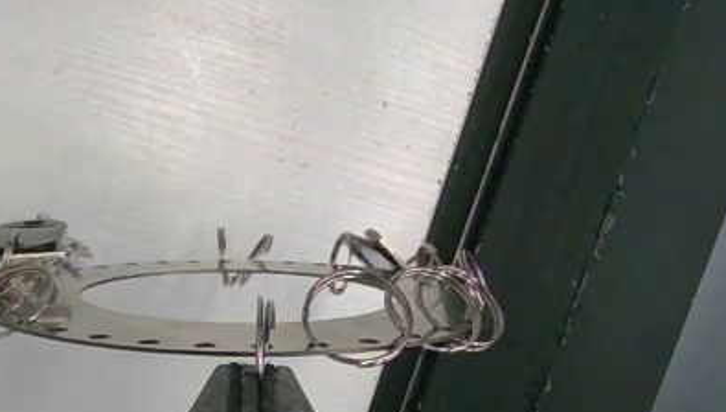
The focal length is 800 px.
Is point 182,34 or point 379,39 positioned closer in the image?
point 182,34

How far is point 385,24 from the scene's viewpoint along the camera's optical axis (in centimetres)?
39.4

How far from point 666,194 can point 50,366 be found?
32.6cm

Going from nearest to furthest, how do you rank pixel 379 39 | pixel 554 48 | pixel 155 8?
1. pixel 155 8
2. pixel 379 39
3. pixel 554 48

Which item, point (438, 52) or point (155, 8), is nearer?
point (155, 8)

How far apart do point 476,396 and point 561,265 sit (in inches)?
3.17

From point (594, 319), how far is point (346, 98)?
0.577 ft

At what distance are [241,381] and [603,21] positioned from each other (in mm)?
354

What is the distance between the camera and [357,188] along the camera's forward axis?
1.289 feet

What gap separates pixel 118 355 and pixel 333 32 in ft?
0.602

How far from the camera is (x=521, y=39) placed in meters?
0.420

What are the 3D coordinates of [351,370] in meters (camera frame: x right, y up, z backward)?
(-0.006, -0.082, -0.395)

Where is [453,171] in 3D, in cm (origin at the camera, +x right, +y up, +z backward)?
(4.3, 1.6, -40.8)

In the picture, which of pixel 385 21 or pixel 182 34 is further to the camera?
pixel 385 21

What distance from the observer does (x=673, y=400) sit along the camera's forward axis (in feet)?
1.473

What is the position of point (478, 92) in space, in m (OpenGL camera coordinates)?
(0.056, 0.055, -0.412)

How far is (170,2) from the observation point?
1.198ft

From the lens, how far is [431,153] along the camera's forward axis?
0.403m

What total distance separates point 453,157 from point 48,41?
0.199 m

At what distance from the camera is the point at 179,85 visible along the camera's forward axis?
0.367 m

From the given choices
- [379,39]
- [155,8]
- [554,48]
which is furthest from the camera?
[554,48]

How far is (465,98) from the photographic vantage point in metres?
0.407

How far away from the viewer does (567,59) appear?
424 millimetres
